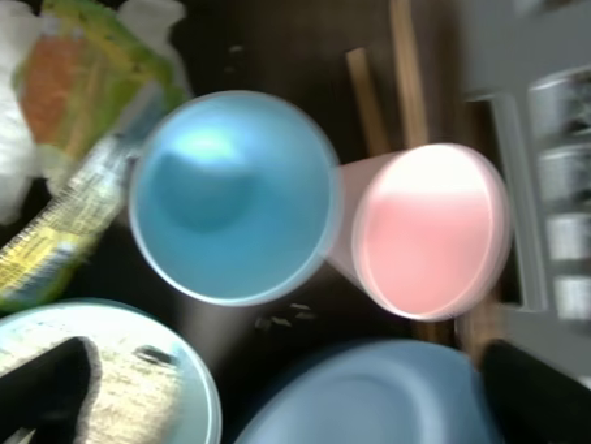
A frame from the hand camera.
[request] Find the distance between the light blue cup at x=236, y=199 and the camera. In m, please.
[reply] About 0.219 m from the camera.
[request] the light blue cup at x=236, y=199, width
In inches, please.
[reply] About 3.0 in.
